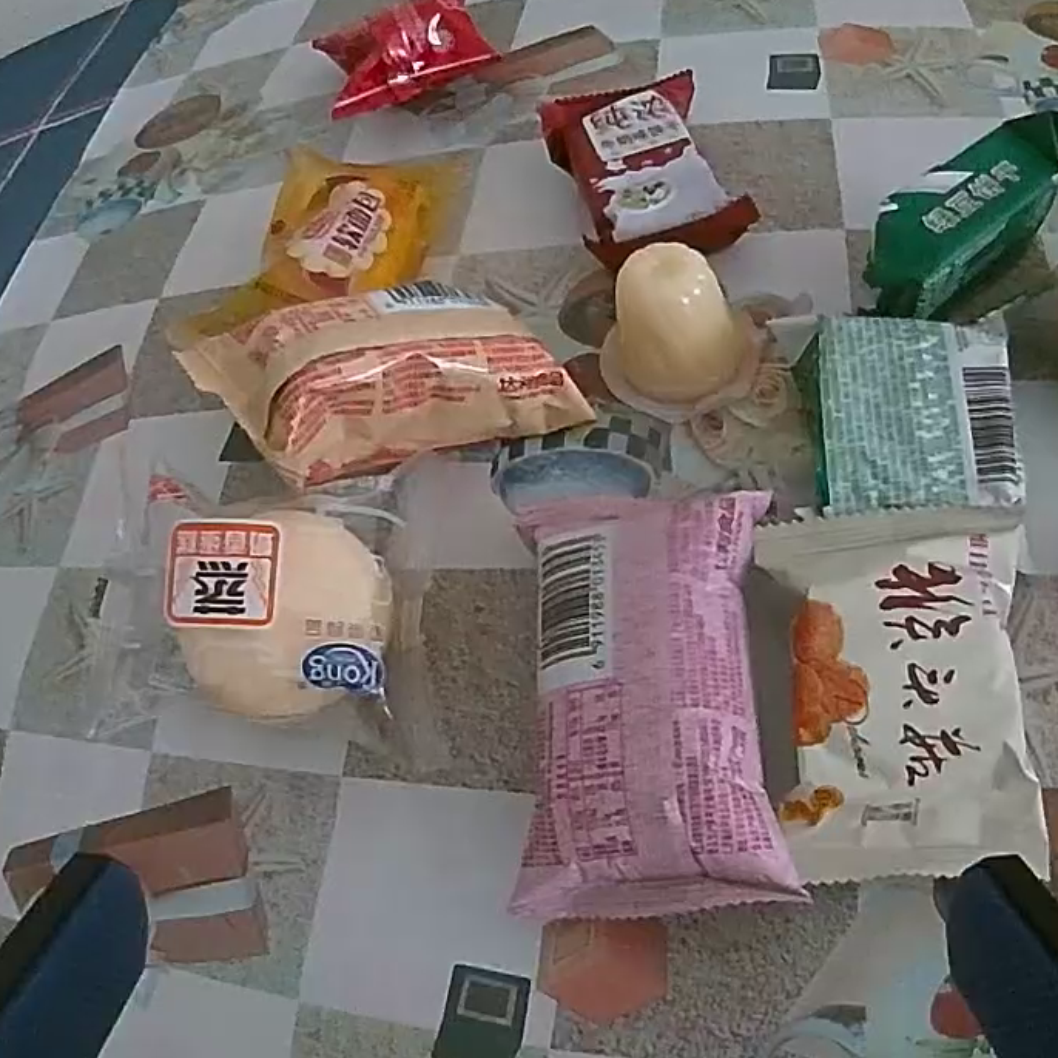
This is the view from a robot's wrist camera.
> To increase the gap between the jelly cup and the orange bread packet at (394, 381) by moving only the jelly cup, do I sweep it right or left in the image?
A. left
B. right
B. right
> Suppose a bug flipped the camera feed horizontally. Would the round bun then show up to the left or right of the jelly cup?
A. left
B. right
B. right
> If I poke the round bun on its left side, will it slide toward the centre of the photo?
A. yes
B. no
A. yes
